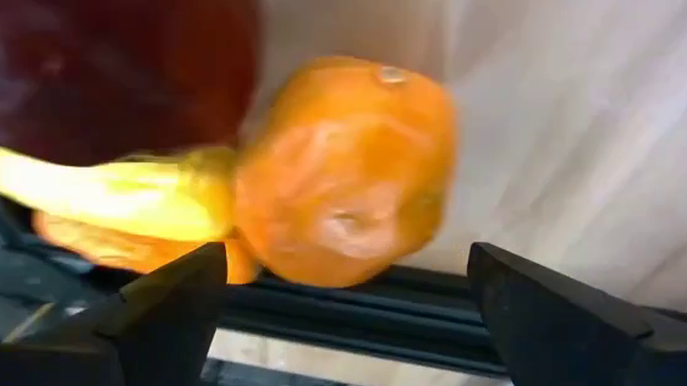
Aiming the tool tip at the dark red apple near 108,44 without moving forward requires 5 cm to the left and 6 cm up.
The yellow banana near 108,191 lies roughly 10 cm from the fingertips.
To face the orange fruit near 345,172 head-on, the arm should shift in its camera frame up.
